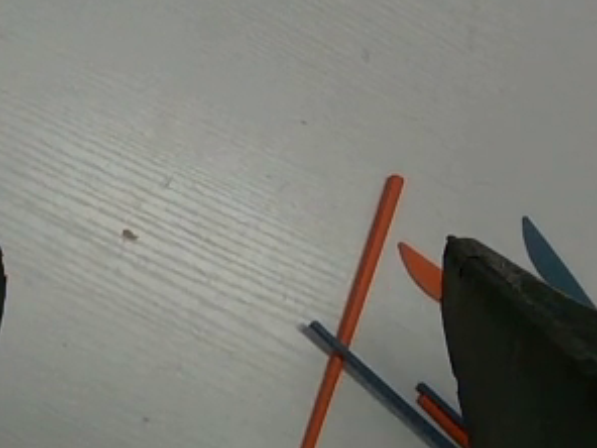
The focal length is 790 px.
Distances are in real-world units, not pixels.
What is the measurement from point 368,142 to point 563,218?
0.382ft

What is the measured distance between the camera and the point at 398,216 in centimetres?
39.6

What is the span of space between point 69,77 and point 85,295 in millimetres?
99

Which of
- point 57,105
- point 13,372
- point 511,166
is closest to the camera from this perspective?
point 13,372

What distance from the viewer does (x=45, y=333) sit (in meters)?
0.331

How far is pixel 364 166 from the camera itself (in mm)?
394

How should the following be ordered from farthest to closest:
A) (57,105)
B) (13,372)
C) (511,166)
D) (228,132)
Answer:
(511,166) > (228,132) > (57,105) > (13,372)

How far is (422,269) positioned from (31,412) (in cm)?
19.2

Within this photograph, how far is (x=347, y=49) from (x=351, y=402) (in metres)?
0.173

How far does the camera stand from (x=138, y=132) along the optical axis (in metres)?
0.358

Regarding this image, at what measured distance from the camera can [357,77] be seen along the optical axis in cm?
40.1

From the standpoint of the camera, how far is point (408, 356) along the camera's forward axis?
386 mm

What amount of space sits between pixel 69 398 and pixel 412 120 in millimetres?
213

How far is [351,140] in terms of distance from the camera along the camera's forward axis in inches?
15.50

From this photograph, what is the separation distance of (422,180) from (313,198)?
0.060 meters

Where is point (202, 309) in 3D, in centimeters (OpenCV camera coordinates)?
(-4.3, 3.8, 35.5)

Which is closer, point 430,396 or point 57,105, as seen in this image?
point 57,105

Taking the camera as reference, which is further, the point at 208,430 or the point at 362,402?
the point at 362,402

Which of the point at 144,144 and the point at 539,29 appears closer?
the point at 144,144

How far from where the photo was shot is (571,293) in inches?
16.64

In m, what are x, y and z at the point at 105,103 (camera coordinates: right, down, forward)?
(-0.088, -0.055, 0.354)

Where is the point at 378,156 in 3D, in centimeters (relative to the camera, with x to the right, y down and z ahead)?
(3.9, -3.4, 39.7)

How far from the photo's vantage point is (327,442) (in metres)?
0.366
